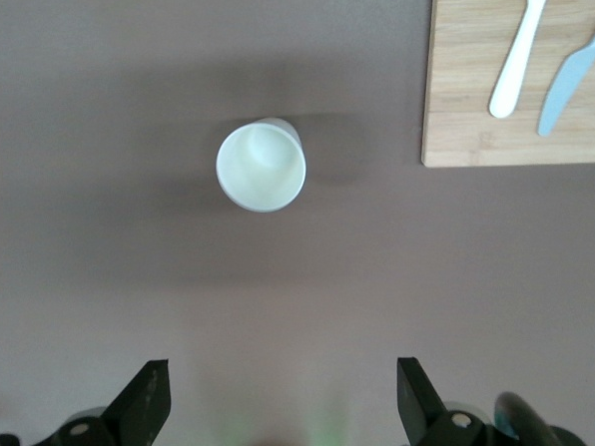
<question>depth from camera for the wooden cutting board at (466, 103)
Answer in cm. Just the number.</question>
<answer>35.3</answer>
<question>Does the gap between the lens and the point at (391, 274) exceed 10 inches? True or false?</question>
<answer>True</answer>
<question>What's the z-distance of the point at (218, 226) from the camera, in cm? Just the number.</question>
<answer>44.4</answer>
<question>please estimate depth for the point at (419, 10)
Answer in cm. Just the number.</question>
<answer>33.6</answer>
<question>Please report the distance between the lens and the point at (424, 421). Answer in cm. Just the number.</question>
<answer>11.2</answer>
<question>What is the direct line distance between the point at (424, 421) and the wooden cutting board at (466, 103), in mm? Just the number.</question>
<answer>319</answer>
